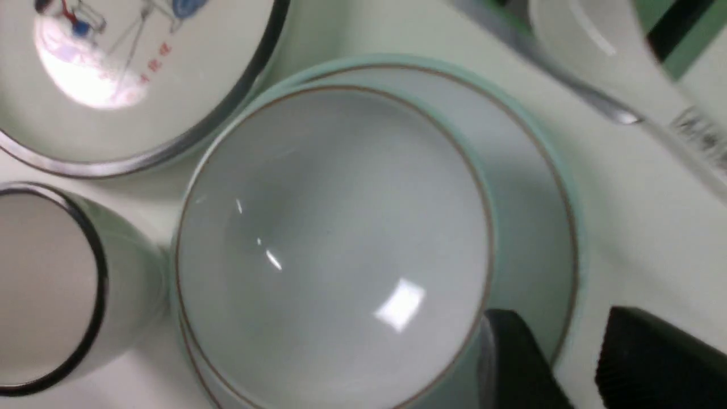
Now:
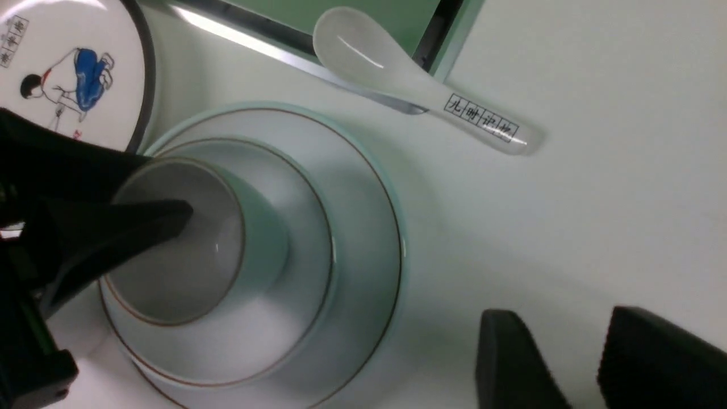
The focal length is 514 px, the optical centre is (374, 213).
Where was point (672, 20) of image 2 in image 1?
out of view
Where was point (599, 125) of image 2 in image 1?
out of view
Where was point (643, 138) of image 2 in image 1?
out of view
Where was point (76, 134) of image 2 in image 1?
[163, 48]
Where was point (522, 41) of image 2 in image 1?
out of view
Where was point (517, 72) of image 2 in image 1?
out of view
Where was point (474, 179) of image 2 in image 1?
[688, 224]
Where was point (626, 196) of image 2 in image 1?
out of view
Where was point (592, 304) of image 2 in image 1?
out of view
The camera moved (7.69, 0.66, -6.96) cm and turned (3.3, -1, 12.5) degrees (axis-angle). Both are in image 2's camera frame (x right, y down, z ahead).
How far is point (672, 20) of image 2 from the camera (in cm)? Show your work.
Same point in image 1: out of view, so can't triangulate
Depth by eye ≈ 26.7 cm
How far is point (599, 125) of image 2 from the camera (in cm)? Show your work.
Same point in image 1: out of view, so can't triangulate
Depth by eye ≈ 26.9 cm
